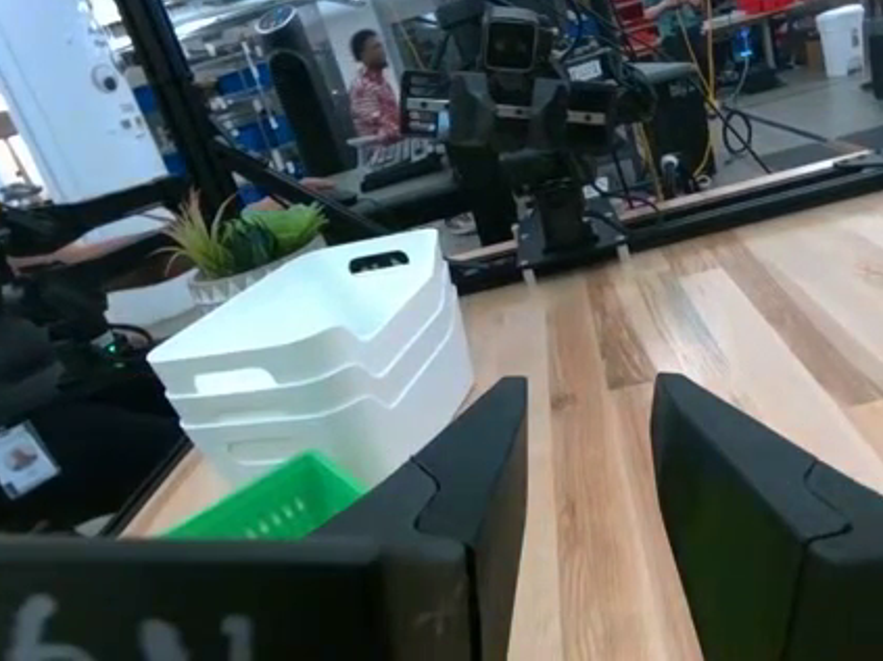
Work out how the tool tip must move in its own frame to touch the white basket at (378, 430). In m, please.
0.106 metres to the left; 0.187 metres down; 0.282 metres forward
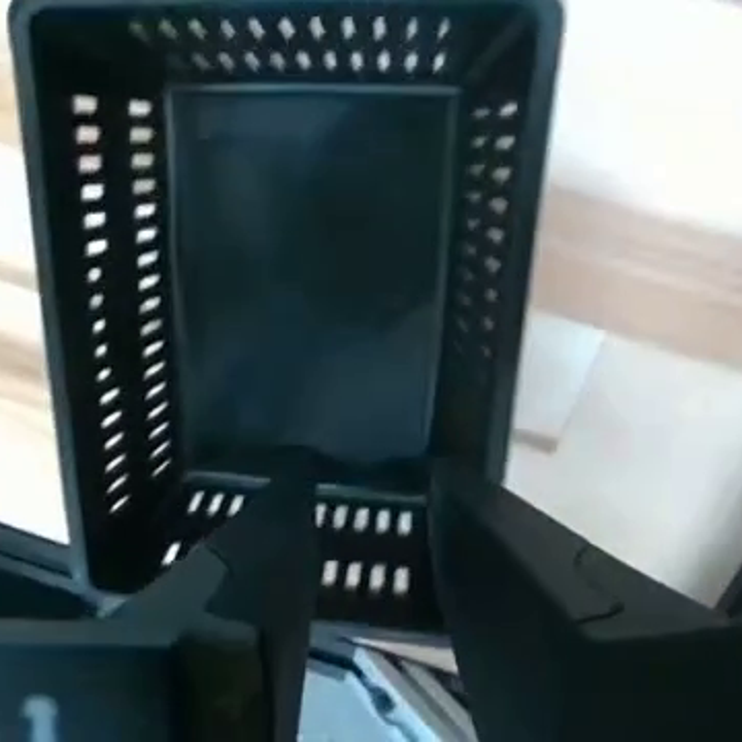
Work out how the tool tip must move in its own frame to touch the black basket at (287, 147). In m, please.
0.016 metres to the left; 0.050 metres up; 0.103 metres forward
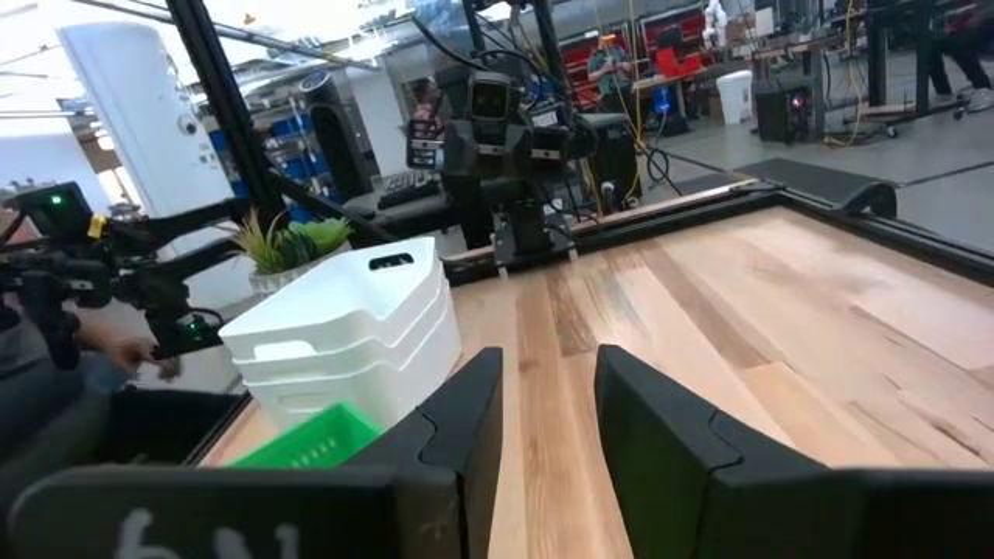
Work out how the tool tip must move in its own frame to touch the white basket at (384, 388). In m, please.
0.112 metres to the left; 0.185 metres down; 0.275 metres forward
